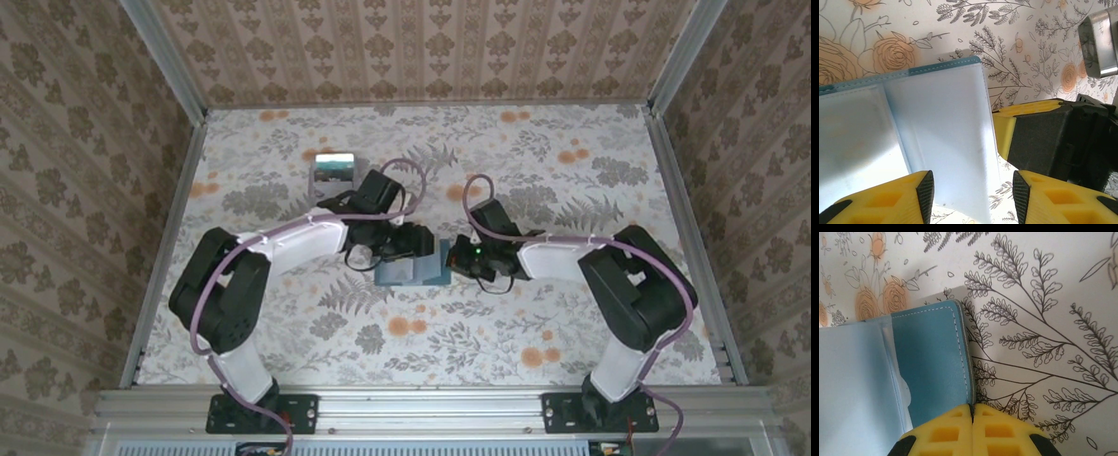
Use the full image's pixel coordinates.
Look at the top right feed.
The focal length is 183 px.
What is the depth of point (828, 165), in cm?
10.3
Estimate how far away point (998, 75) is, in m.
0.172
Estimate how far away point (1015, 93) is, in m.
0.189
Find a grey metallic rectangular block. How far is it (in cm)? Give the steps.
Pixel: (1099, 44)
Opposite edges: (1097, 12), (1097, 77)
Span in the image = 77 - 12 = 65 px
Real span: about 4.0 cm
Distance from the camera = focal length * real span / span in the image = 183 * 4.0 / 65 = 11.3 cm
